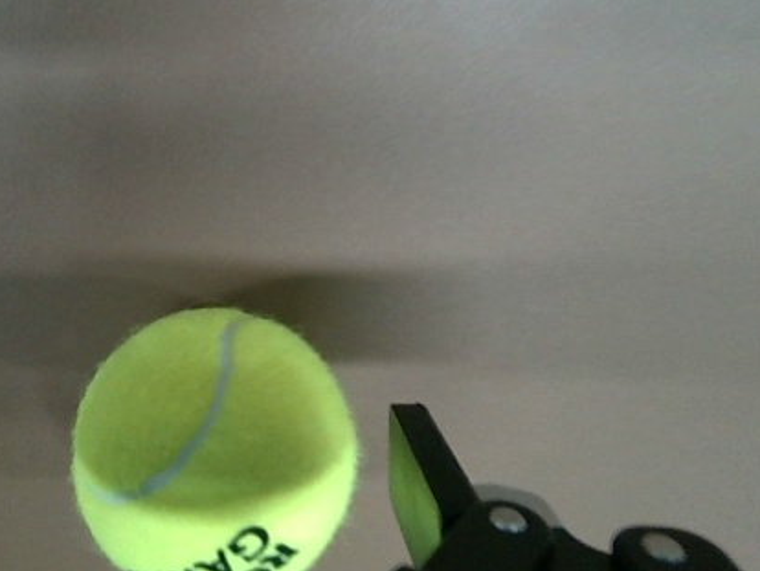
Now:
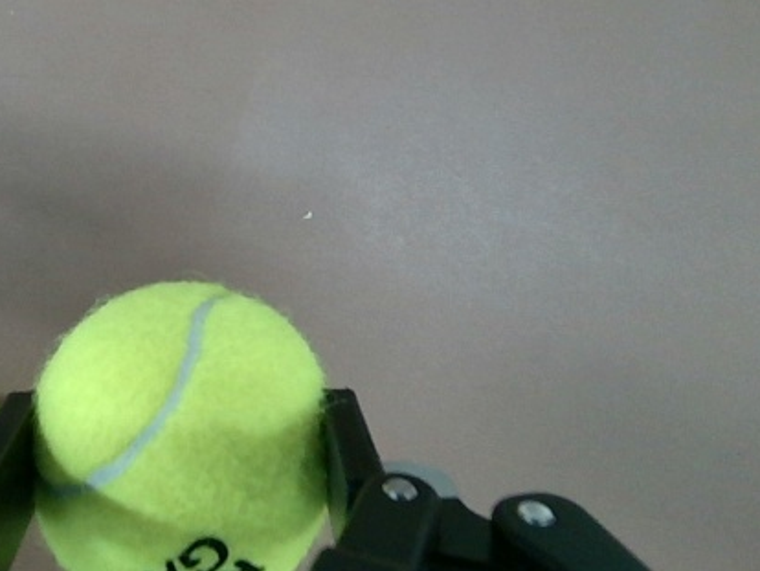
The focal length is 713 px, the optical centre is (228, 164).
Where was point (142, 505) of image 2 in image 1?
moved
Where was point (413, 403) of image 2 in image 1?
[188, 211]
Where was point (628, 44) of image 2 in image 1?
out of view
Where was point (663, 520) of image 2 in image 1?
[727, 293]
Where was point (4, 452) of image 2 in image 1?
on the gripper
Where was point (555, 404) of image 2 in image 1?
[478, 135]
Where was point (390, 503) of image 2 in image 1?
on the gripper
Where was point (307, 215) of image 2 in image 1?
out of view
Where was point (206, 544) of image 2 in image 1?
moved
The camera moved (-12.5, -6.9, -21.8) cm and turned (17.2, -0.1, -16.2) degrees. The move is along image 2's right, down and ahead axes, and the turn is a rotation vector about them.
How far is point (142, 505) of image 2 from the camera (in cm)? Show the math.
Match in image 1: it moved, so can't triangulate
Depth ≈ 12.2 cm
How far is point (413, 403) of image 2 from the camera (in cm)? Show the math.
Match in image 1: (188, 211)
Lens distortion: small
With the camera's turn undone = (188, 211) rotated by (-17.2, 0.1, 16.2) degrees = (143, 420)
Shift in x = 143 - 413 = -270 px
Pixels from centre = 143 - 228 = -85 px
Depth = (focal length · move right - pixels from centre · move ahead) / shift = (713 · (-12.5) - (-85) · (-21.8)) / (-270) = (-8912.5 - 1853) / (-270) = -10765.5 / (-270) = 39.9 cm
